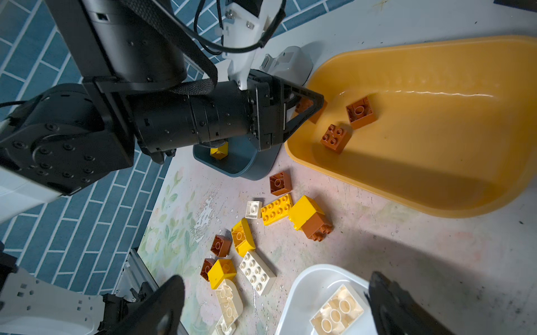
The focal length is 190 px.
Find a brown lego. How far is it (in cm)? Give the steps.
Location: (336, 136)
Endpoints: (326, 132), (345, 144)
Size in pixels = sqrt((345 - 326)^2 + (144 - 132)^2) = 22 px
Physical size ≈ 3.5 cm
Distance from the camera = focal length * physical size / size in pixels = 190 * 3.5 / 22 = 30.2 cm
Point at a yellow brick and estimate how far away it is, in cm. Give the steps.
Location: (304, 208)
Endpoints: (290, 220), (316, 203)
Size in pixels = sqrt((316 - 290)^2 + (220 - 203)^2) = 31 px
Physical size ≈ 4.7 cm
Distance from the camera = focal length * physical size / size in pixels = 190 * 4.7 / 31 = 28.8 cm
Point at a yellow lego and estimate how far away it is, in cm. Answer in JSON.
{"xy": [277, 210], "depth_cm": 33.2}
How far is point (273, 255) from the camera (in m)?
0.326
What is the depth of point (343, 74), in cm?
29.8
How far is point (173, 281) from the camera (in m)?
0.087
